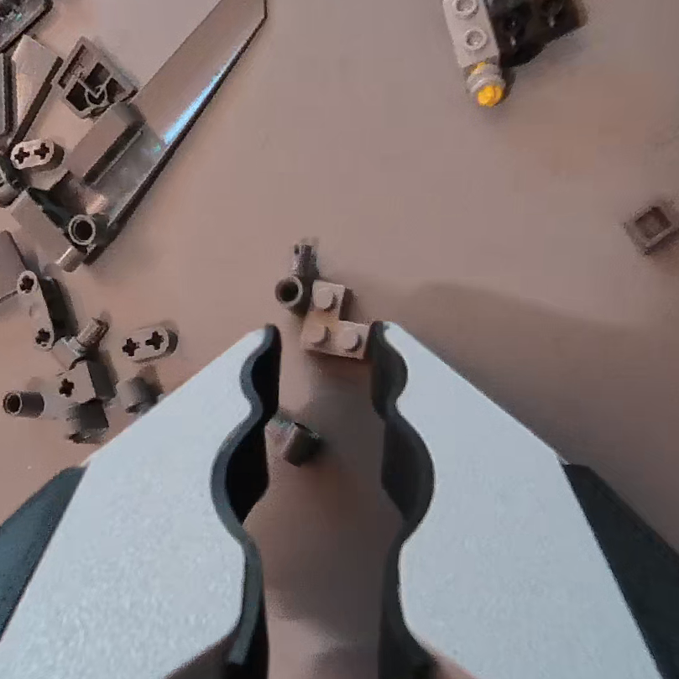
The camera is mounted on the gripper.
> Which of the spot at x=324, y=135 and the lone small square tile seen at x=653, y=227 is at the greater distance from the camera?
The spot at x=324, y=135
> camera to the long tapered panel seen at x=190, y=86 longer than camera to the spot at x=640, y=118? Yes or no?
Yes
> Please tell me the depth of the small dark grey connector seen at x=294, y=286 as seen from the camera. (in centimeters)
Around 16.2 centimeters
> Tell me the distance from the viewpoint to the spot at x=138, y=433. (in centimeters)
Around 9.9 centimeters
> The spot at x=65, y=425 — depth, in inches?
Around 6.7 inches
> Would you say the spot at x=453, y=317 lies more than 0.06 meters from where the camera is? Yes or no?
Yes
